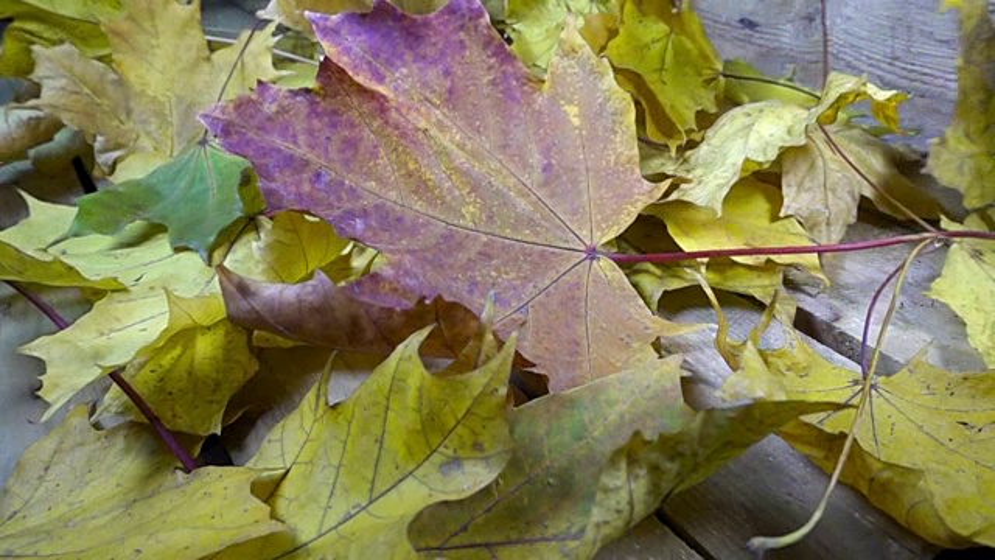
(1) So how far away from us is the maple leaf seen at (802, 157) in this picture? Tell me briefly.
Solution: That's 573mm.
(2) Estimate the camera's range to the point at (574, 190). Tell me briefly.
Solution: Somewhere near 505mm.
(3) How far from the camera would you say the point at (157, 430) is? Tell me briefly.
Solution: I'd say 474mm.
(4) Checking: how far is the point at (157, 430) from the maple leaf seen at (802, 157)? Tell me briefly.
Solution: About 287mm apart.
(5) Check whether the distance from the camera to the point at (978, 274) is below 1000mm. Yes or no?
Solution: Yes
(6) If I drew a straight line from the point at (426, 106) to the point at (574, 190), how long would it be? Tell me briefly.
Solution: Around 64mm.
